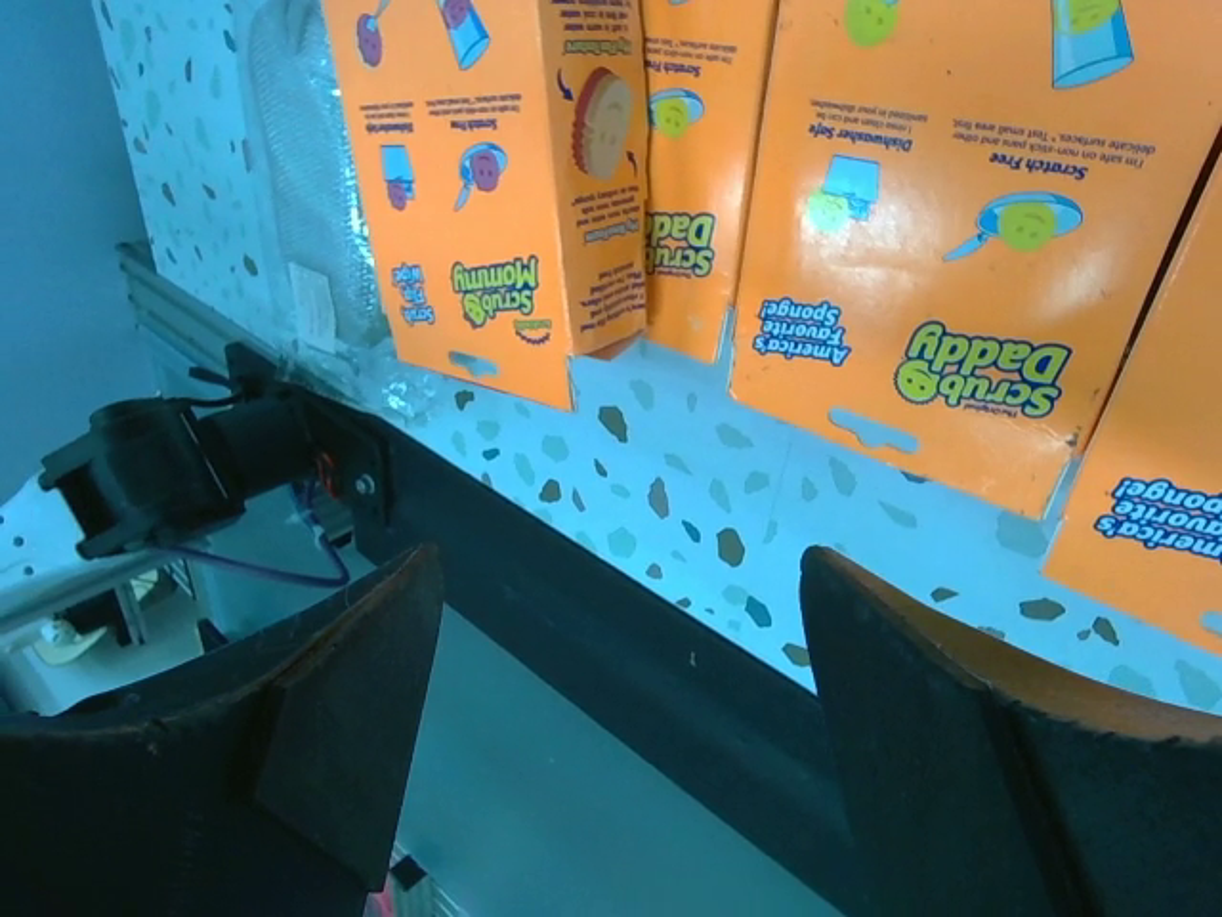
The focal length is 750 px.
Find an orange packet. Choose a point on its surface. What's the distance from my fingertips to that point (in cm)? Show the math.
Where the fingertips would meet: pixel (619, 560), depth ≈ 14.9 cm
Orange packet: pixel (978, 170), depth ≈ 17.6 cm
Ahead = object depth − fingertip depth = 17.6 − 14.9 = 2.7 cm
Right of the fingertips ≈ 8.5 cm
Down from the fingertips ≈ -8.9 cm
Distance = √(ahead² + right² + down²) = √(2.7² + 8.5² + (-8.9)²) = 12.6 cm
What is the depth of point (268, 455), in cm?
49.9
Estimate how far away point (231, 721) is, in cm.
7.0
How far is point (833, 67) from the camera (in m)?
0.188
